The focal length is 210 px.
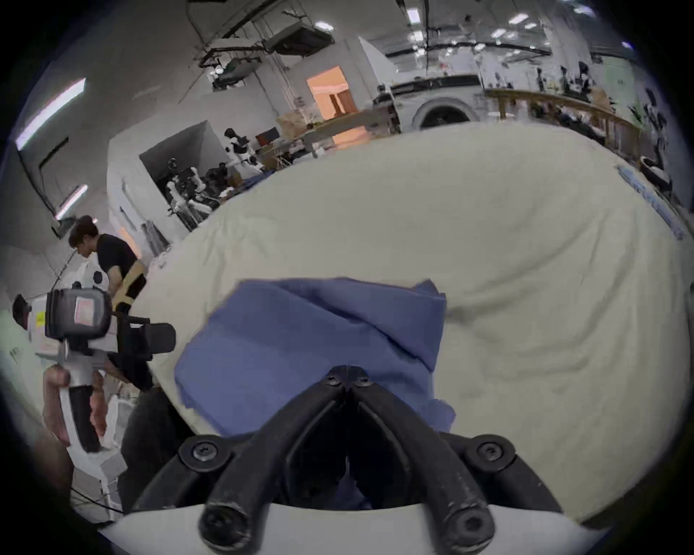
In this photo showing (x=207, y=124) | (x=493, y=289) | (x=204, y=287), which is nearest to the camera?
(x=493, y=289)

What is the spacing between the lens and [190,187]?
233.2 cm

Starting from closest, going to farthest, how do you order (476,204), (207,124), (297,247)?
(476,204) < (297,247) < (207,124)

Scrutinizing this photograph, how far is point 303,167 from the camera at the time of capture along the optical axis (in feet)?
2.763

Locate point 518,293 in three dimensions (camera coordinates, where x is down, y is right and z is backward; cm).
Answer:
(1.3, 13.9, -12.8)

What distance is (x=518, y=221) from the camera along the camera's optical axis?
0.176 metres

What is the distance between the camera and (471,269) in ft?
0.536

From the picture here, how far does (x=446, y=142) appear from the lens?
46.1cm

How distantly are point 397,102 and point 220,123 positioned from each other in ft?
16.218

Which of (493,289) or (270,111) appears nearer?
(493,289)

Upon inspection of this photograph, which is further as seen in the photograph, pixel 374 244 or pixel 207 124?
pixel 207 124

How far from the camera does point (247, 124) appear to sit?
13.154ft

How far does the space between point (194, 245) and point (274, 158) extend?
434.3 centimetres

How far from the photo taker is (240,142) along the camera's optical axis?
290.2 centimetres

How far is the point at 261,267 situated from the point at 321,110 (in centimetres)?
680.8

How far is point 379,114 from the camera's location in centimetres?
115.8

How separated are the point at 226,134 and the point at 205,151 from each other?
1831 millimetres

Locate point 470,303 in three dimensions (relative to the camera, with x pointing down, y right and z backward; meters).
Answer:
(0.020, 0.098, -0.143)

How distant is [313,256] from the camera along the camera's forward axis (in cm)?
26.5

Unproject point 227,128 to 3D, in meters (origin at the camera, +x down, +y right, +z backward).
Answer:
(-3.670, -2.932, -3.587)

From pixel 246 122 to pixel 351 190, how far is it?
233.48 inches

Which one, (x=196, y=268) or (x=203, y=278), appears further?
(x=196, y=268)

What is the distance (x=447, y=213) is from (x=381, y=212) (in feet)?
0.315
